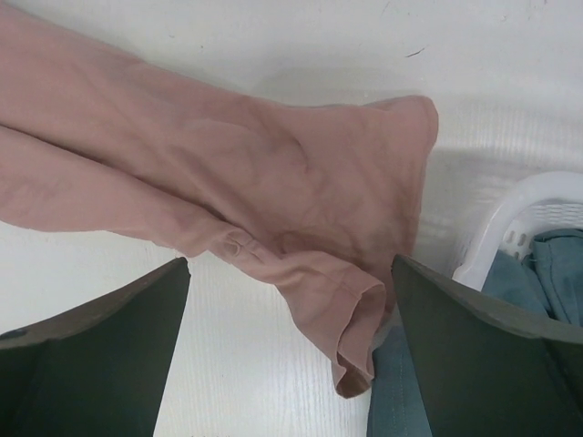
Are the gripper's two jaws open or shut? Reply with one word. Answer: Open
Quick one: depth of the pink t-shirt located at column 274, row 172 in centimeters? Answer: Approximately 27.6 centimeters.
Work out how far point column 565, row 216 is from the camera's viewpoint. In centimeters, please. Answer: It's 25.4 centimeters away.
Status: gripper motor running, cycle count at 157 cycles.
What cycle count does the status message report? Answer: The status message reports 157 cycles.
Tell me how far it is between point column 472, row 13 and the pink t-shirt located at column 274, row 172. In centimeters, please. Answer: It's about 18.4 centimeters.
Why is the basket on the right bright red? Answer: It isn't red; it's white.
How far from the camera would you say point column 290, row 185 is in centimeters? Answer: That's 27.8 centimeters.
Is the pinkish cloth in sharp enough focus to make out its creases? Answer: Yes, its creases are clear.
